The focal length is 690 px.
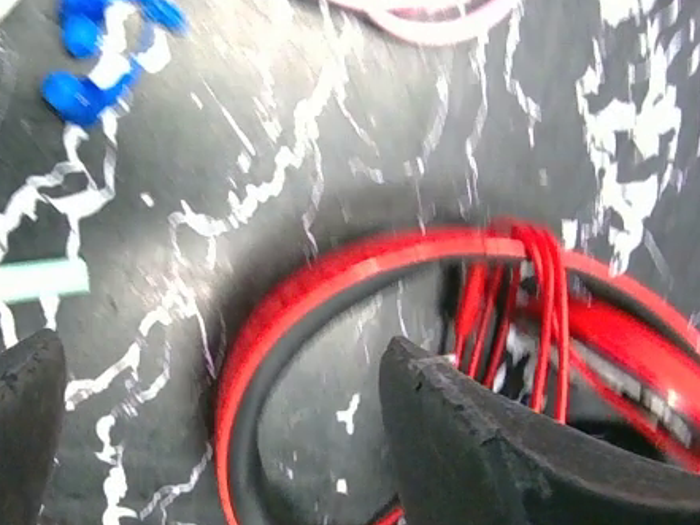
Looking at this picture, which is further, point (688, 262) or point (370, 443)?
point (688, 262)

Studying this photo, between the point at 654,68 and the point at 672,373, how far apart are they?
131 millimetres

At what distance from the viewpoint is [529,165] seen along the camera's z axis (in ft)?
0.96

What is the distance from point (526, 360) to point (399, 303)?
6.7cm

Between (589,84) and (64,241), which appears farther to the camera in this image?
(589,84)

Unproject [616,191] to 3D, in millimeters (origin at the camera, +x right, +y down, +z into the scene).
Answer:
(109, -30, 310)

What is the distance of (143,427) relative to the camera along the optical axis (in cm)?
26.2

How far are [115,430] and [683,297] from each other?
25.7cm

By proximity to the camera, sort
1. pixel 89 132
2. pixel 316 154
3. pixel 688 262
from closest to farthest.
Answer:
pixel 89 132
pixel 316 154
pixel 688 262

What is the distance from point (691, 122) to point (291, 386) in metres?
0.20

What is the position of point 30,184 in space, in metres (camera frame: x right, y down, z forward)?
(-0.111, -0.027, 0.225)

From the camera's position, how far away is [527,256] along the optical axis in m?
0.25

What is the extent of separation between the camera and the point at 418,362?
5.02 inches

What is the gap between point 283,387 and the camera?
0.28 m

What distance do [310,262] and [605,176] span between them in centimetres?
13.0

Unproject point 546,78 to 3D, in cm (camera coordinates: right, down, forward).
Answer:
(7.5, -7.2, 28.4)

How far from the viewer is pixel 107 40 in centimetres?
22.2

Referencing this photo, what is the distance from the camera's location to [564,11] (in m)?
0.28

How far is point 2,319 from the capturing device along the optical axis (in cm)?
23.2

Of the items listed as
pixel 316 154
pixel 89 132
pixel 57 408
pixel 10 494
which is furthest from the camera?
pixel 316 154

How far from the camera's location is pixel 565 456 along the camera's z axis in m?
0.09

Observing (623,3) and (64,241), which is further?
(623,3)

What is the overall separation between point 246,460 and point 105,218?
0.329 feet
